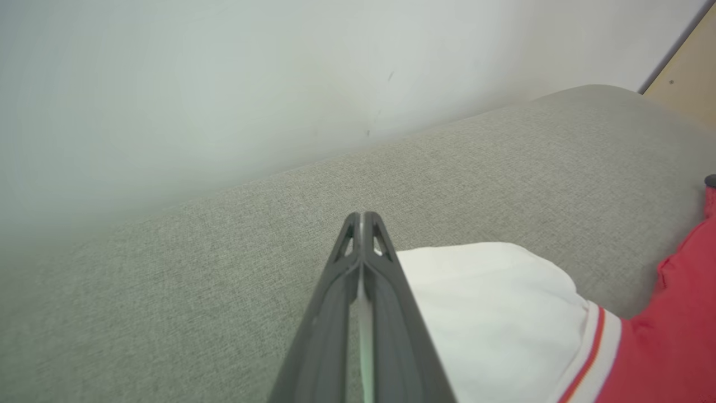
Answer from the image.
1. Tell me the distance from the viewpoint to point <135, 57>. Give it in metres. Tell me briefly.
Point <135, 57> has a depth from the camera of 0.228 metres.
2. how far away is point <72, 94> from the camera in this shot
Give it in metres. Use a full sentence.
The distance from the camera to point <72, 94> comes out to 0.219 metres.
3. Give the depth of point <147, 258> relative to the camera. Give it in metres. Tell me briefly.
Measured from the camera, point <147, 258> is 0.153 metres away.
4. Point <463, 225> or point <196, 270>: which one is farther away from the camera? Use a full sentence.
From the camera's viewpoint, the farther of point <463, 225> and point <196, 270> is point <463, 225>.
